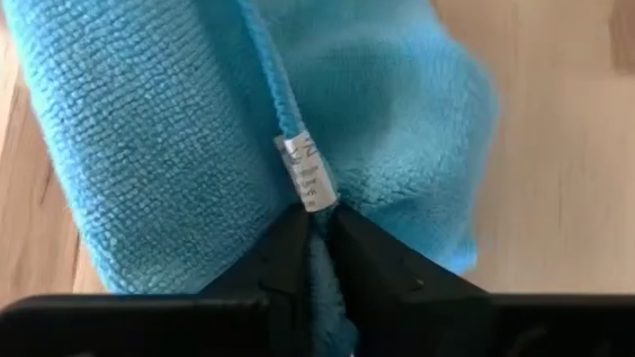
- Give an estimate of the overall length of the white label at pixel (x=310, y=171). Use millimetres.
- 21 mm
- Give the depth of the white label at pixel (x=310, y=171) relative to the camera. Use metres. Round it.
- 0.10 m
